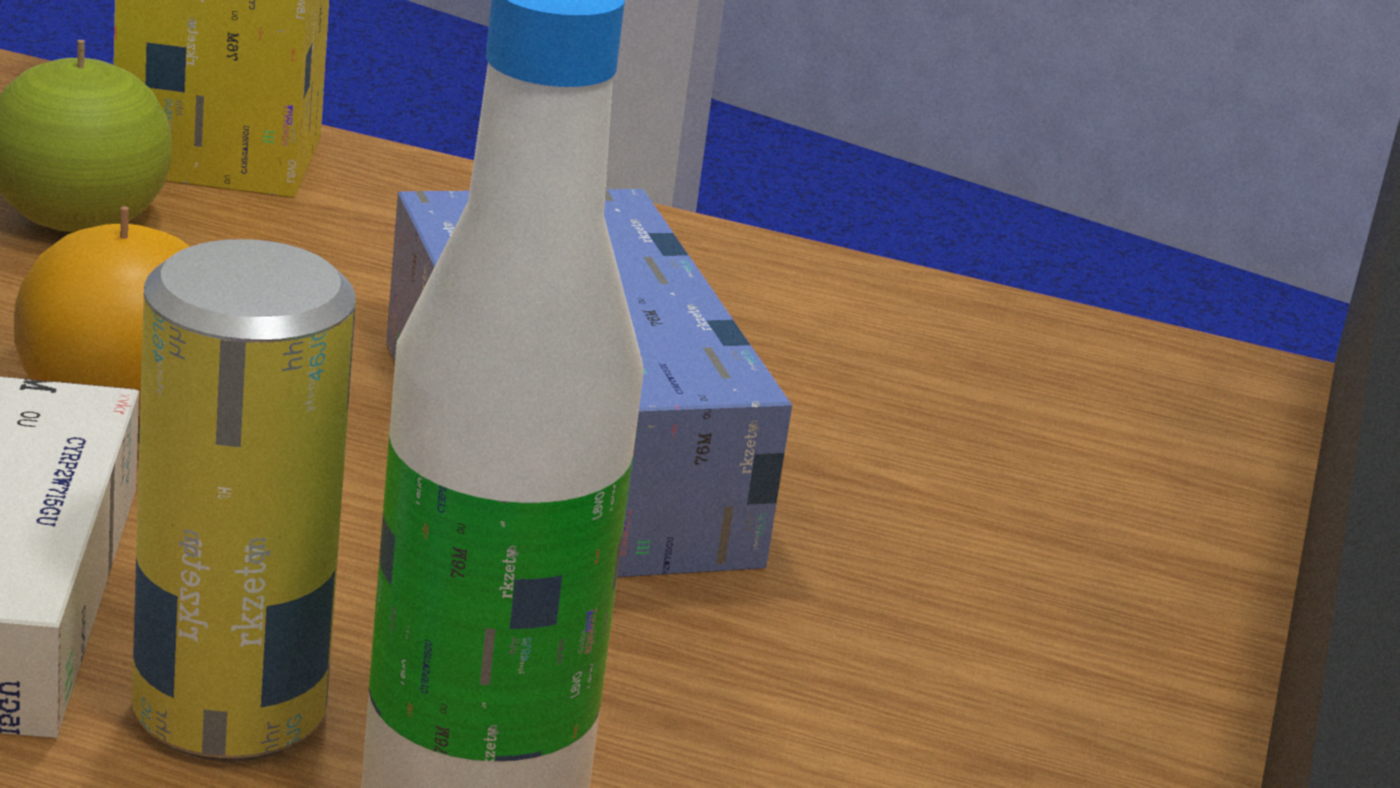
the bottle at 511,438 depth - 60 cm
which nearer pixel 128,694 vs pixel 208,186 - Pixel 128,694
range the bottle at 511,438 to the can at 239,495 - 9 cm
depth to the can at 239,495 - 66 cm
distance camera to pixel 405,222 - 89 cm
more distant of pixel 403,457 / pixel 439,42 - Pixel 439,42
